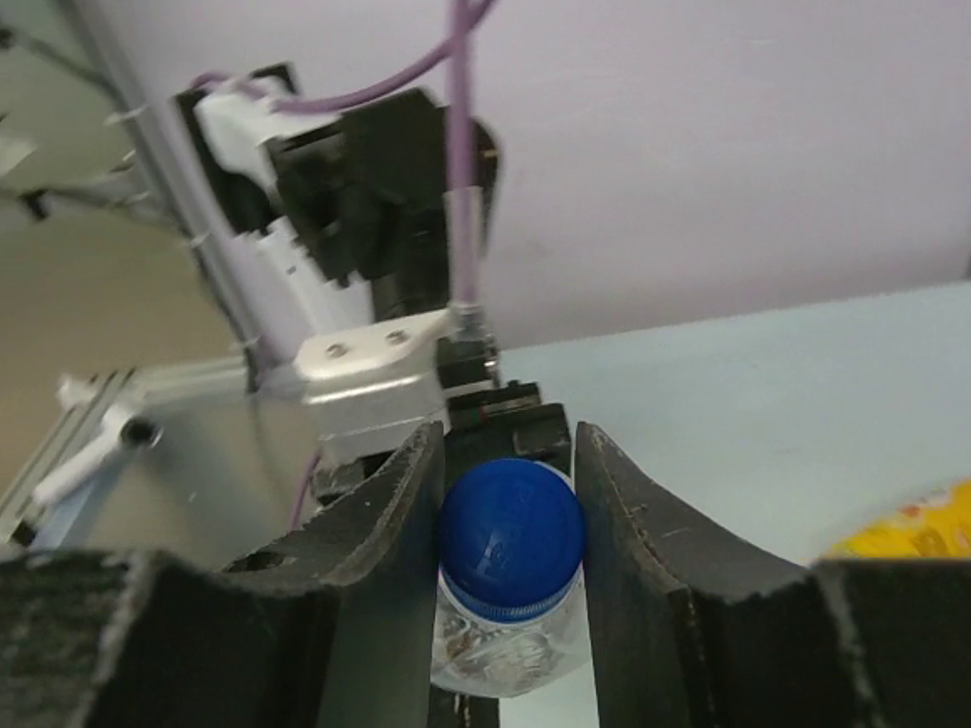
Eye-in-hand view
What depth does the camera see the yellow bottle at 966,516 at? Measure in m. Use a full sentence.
From the lens, the yellow bottle at 966,516 is about 0.535 metres away.
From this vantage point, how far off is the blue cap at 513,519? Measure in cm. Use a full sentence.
The blue cap at 513,519 has a depth from the camera of 12.2 centimetres.
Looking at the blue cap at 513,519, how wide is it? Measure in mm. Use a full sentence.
The blue cap at 513,519 measures 27 millimetres across.
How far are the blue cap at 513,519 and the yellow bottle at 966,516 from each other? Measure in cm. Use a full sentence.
Measured in 3D, the distance from the blue cap at 513,519 to the yellow bottle at 966,516 is 56.4 centimetres.
